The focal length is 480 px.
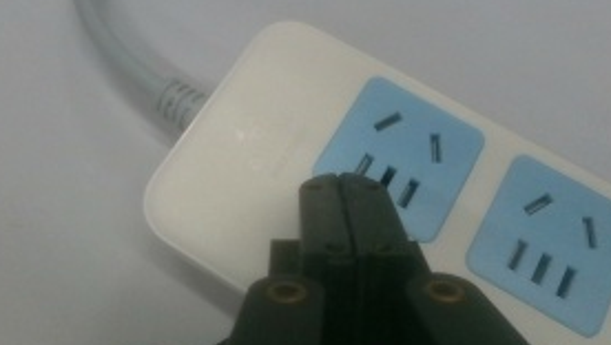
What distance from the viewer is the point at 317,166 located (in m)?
0.121

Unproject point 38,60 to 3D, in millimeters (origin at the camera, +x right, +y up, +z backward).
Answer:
(-89, 37, -159)

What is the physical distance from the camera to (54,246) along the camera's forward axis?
14.1cm

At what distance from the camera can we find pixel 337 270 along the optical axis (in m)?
0.076

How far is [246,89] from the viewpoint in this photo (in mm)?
129

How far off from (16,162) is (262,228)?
0.288 ft

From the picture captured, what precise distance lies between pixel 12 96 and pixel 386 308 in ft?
0.464

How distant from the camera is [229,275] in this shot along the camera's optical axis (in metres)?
0.112

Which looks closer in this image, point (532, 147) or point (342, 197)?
point (342, 197)

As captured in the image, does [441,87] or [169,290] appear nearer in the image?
[169,290]

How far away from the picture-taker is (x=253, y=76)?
5.13 inches

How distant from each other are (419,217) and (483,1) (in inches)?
3.93

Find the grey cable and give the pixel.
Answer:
(102, 27)

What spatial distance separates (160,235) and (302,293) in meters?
0.056

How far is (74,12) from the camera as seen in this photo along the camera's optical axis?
0.166 metres

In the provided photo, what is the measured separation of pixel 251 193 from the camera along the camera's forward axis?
11.9 centimetres

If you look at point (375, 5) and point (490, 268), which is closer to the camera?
point (490, 268)

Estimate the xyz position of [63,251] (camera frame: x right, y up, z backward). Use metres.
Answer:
(-0.072, -0.023, -0.141)
